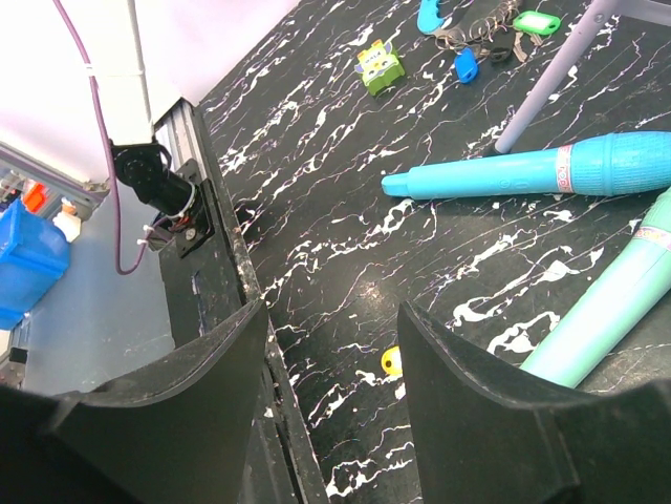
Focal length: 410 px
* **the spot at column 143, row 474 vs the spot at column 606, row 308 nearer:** the spot at column 143, row 474
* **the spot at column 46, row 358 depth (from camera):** 73 centimetres
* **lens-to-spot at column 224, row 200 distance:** 61 centimetres
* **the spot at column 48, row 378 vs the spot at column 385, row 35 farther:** the spot at column 48, row 378
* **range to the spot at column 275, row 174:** 56 centimetres
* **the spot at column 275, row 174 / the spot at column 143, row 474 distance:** 53 centimetres
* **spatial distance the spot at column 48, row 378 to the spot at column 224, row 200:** 44 centimetres
